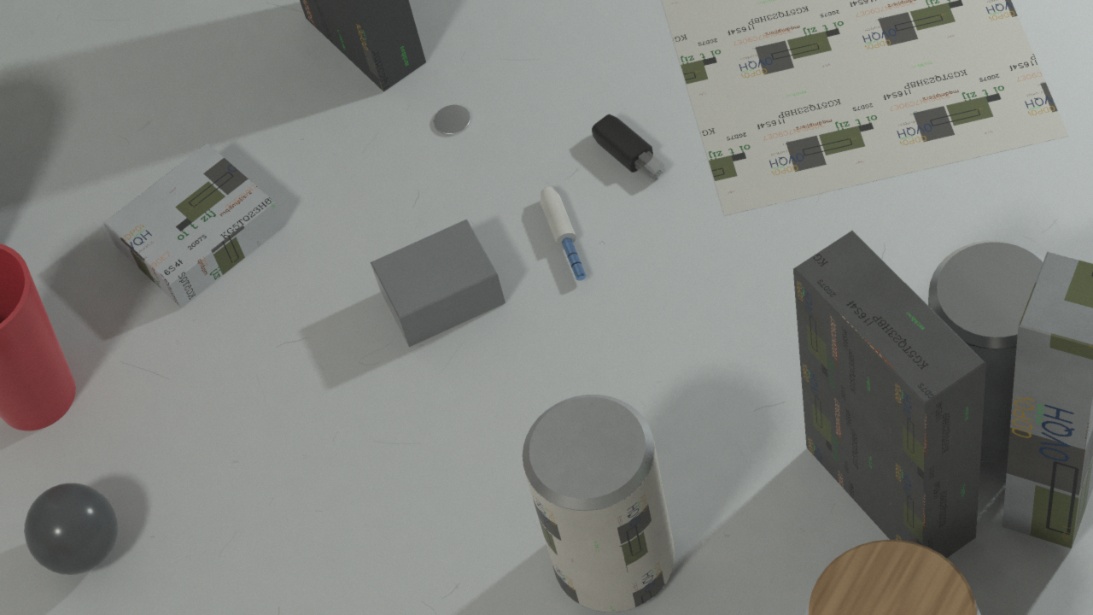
- distance from camera to point <161, 463>?
(1) 4 feet
(2) 8 feet
(3) 2 feet
- 1
- Tell me how far into the scene the coin at <452, 120> sits, measured from the camera.
(1) 7 feet
(2) 4 feet
- 2
- Less than 2 feet between the lens and point <326, 388>?
(1) No
(2) Yes
- 1
- Quick one: depth of the box at <194, 225>?
(1) 6 feet
(2) 2 feet
(3) 4 feet
(4) 3 feet
- 3
